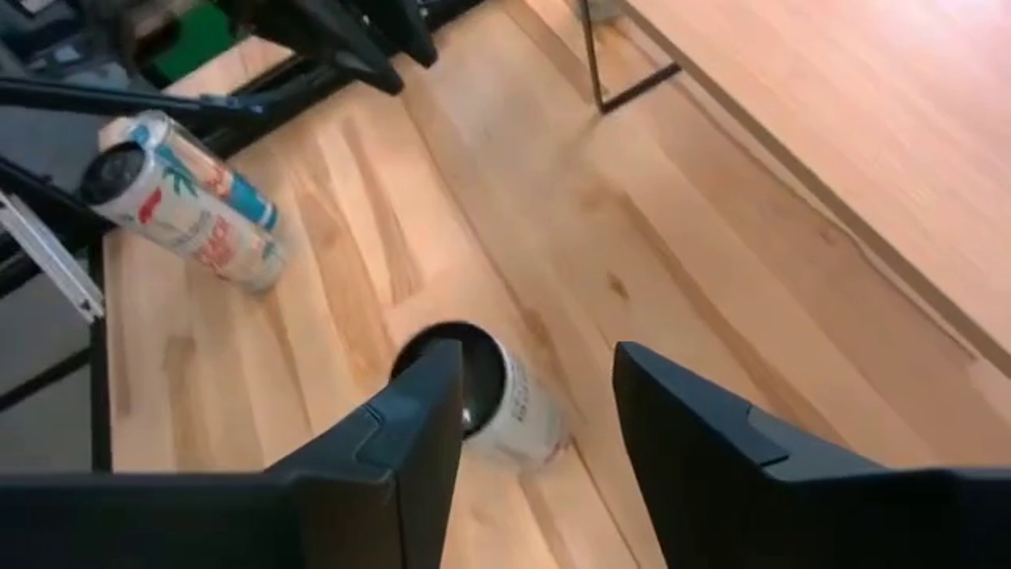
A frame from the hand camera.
<question>After a vertical flip (top swapped with bottom), which half of the image would the dark lid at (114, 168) be in, right or left?</question>
<answer>left</answer>
<question>Someone directly in front of the camera, looking back at it, wants to face the dark lid. Should they turn right or left?</question>
<answer>right</answer>
